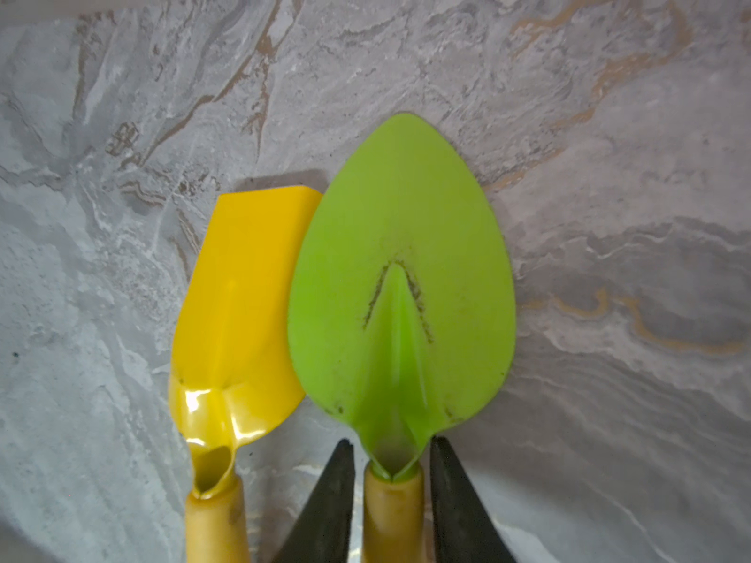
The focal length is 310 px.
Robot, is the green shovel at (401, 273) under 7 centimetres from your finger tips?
yes
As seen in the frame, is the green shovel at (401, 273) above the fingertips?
Yes.
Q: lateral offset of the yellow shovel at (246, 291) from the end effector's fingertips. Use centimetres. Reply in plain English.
The left-right offset of the yellow shovel at (246, 291) with respect to the end effector is 5.2 centimetres left.
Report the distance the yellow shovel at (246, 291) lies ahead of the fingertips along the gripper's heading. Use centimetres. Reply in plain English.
Measured along the approach axis, the fingertips are short of the yellow shovel at (246, 291) by 3.2 centimetres.
